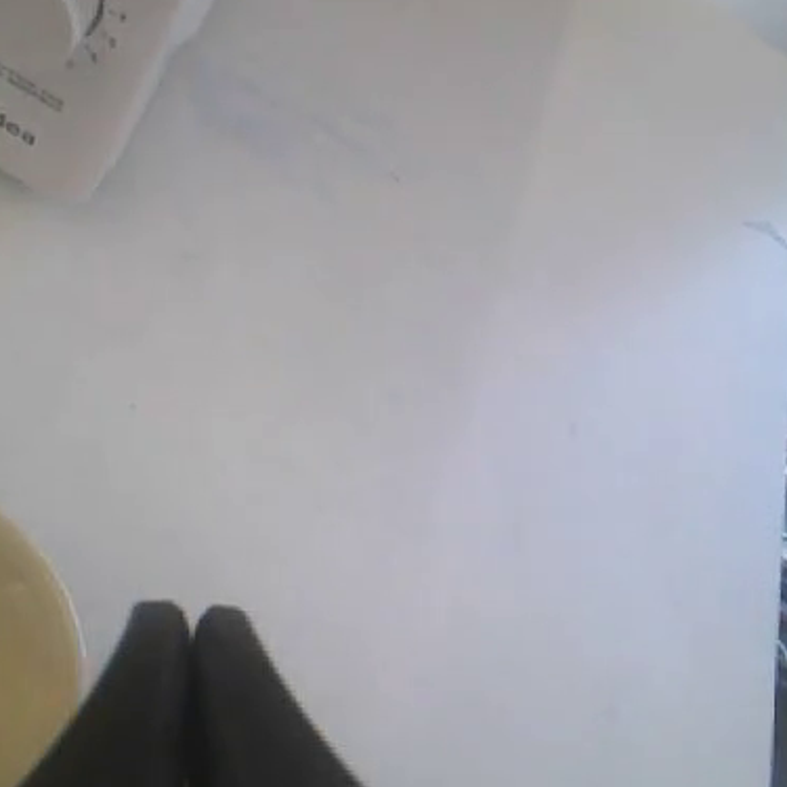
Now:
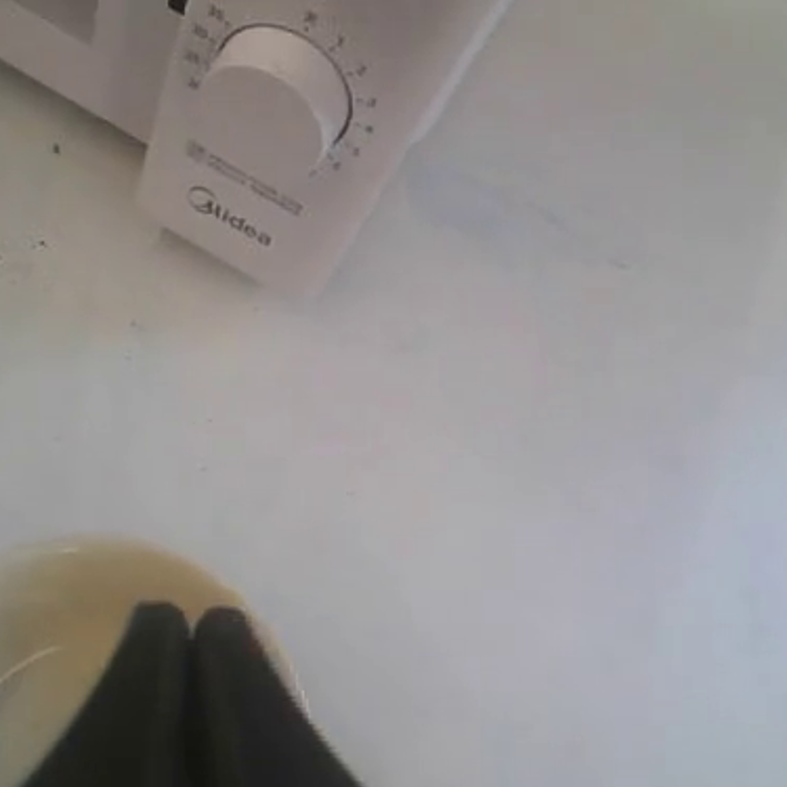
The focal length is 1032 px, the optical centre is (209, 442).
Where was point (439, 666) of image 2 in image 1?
[217, 574]
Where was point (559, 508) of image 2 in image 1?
[333, 415]
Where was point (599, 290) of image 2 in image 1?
[373, 200]
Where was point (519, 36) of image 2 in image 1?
out of view
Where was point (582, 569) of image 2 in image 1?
[354, 473]
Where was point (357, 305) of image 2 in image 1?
[135, 212]
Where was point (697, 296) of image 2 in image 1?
[465, 207]
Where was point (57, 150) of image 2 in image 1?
out of view
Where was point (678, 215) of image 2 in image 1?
[449, 126]
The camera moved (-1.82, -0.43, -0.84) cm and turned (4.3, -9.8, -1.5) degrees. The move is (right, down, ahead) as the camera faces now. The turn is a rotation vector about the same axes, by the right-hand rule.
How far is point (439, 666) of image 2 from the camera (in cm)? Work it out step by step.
In image 1: (217, 574)
Lens distortion: small
Corrected for the turn = (217, 574) rotated by (-4.3, 9.8, 1.5) degrees = (392, 659)
Disparity in x = 392 − 439 = -47 px
Pixels from centre = 392 − 209 = 183 px
Depth = (focal length × move right − pixels from centre × move ahead) ÷ disparity = (1032 × (-1.82) − 183 × (-0.84)) ÷ (-47) = (-1878.24 − (-153.72)) ÷ (-47) = -1724.52 ÷ (-47) = 36.7 cm
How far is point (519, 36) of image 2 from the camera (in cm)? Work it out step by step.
In image 1: out of view, so can't triangulate
Depth by eye ≈ 54.7 cm
